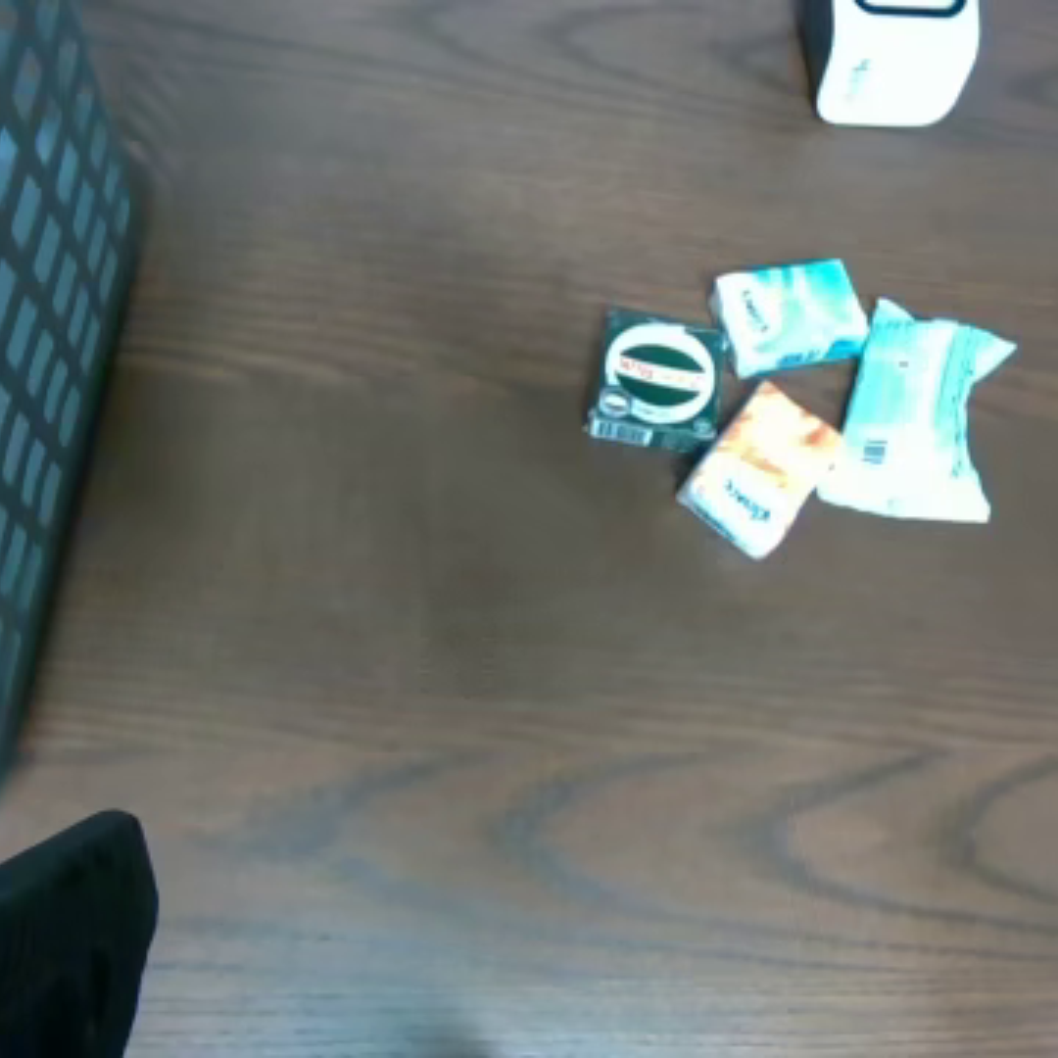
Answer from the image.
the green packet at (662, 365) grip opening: 57 mm
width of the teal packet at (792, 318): 73 mm
